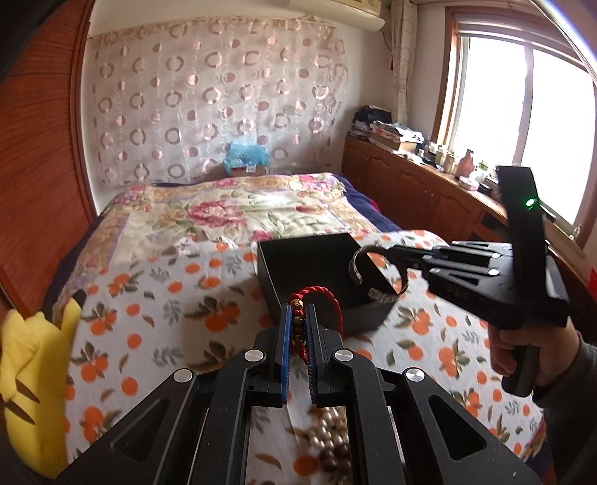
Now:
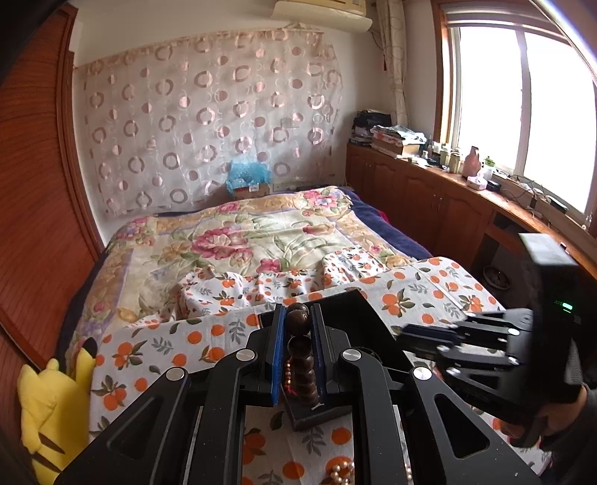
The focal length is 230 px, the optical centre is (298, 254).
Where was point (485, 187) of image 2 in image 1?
[476, 189]
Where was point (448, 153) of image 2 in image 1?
[443, 154]
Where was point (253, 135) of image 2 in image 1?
[255, 118]
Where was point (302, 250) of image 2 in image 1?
[294, 225]
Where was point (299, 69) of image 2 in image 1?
[307, 60]
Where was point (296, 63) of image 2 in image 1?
[305, 54]
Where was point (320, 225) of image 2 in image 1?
[313, 205]
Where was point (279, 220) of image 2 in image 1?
[273, 198]
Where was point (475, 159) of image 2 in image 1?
[469, 162]
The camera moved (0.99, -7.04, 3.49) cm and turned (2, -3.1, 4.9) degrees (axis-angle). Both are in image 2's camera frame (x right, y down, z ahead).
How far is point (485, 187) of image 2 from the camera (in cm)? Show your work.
Match in image 1: (476, 189)
Lens distortion: too large to triangulate
Depth ≈ 106.6 cm
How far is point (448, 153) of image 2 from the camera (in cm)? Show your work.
Match in image 1: (443, 154)
Lens distortion: too large to triangulate
Depth ≈ 134.3 cm
